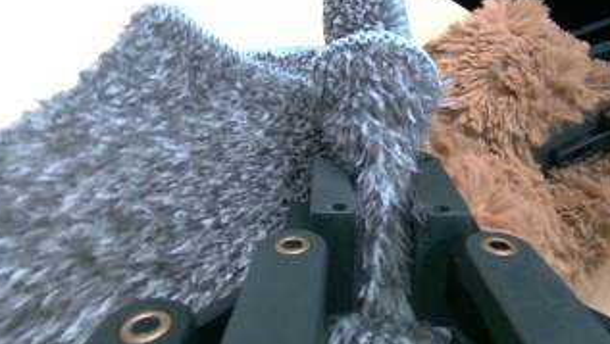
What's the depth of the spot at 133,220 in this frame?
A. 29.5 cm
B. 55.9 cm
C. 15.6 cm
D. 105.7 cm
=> C
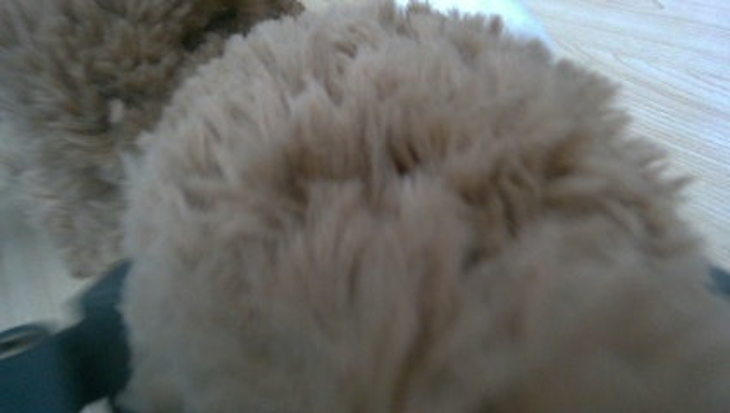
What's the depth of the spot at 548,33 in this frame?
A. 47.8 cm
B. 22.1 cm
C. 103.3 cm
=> B
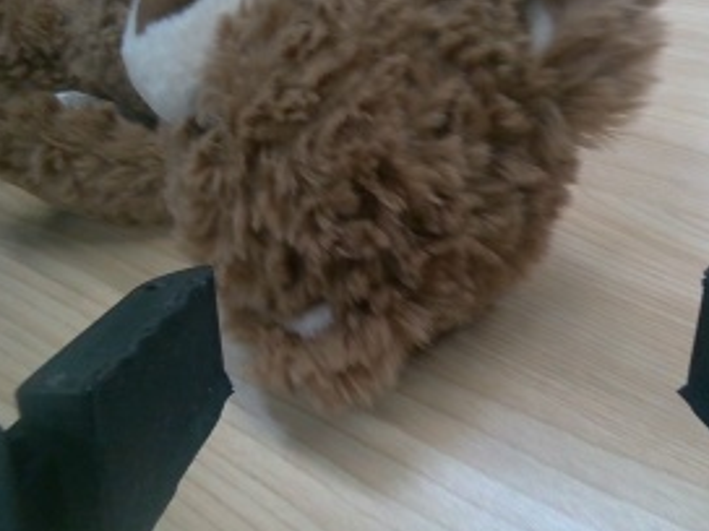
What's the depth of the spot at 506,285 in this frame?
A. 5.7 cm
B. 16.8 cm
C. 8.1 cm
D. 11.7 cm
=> B
